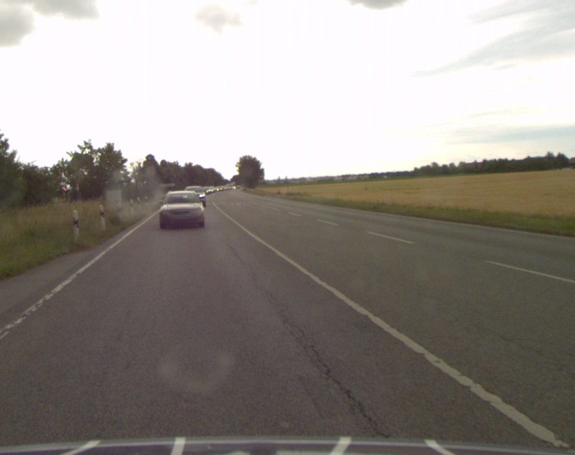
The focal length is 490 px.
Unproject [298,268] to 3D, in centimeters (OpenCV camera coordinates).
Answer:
(10, 78, 985)

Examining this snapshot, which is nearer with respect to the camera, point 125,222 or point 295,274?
point 295,274

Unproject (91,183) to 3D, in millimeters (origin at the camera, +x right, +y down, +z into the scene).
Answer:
(-29123, -6331, 67439)

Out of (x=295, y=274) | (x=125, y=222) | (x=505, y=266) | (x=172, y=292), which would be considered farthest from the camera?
(x=125, y=222)

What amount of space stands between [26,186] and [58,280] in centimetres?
2866

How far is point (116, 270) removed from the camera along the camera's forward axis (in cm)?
973

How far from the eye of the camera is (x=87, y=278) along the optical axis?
8891mm

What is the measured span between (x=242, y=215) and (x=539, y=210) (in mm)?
12800

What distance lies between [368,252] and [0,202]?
28096mm

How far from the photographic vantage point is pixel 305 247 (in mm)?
13001

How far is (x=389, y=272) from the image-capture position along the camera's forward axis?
9483 millimetres

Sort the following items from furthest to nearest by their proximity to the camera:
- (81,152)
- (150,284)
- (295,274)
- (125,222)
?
(81,152), (125,222), (295,274), (150,284)

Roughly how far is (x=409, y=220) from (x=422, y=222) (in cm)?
105

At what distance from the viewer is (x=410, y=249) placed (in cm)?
1246

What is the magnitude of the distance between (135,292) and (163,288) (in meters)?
0.52

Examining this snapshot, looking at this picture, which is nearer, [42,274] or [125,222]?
[42,274]

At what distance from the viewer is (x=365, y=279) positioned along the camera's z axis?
8.83 meters

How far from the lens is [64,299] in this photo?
7122mm

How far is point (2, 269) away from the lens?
28.8 feet

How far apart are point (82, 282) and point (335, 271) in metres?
4.69

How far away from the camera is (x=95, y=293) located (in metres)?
7.52

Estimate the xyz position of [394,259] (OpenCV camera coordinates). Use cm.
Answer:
(207, 65, 1104)

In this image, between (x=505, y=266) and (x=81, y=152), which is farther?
(x=81, y=152)
